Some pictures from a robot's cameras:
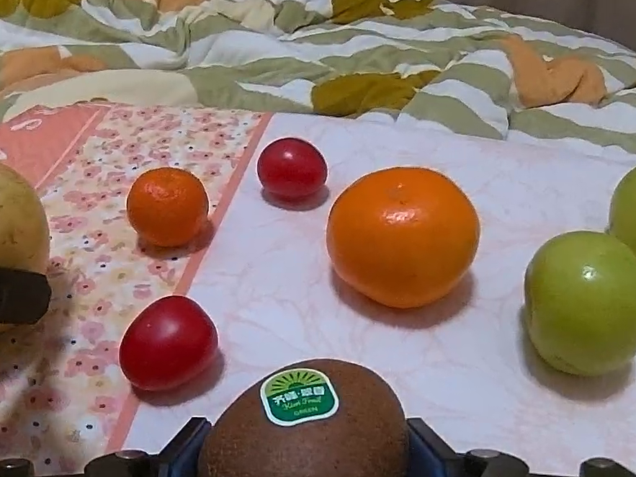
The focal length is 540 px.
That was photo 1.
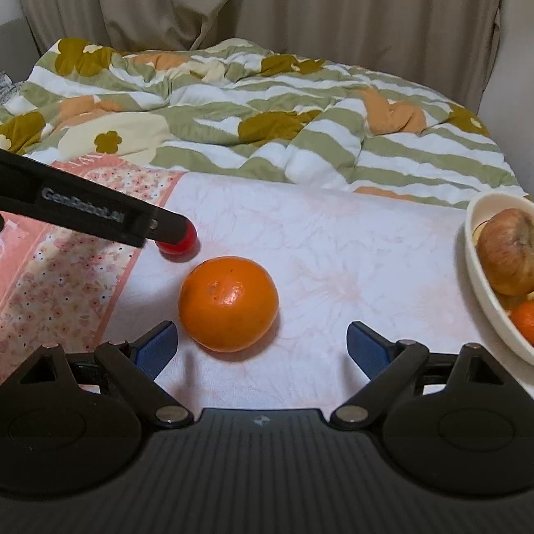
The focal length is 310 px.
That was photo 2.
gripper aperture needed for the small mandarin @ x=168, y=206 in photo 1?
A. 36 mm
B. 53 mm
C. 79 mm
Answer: A. 36 mm
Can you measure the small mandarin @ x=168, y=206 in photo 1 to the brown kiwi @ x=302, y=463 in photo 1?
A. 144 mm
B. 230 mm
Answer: A. 144 mm
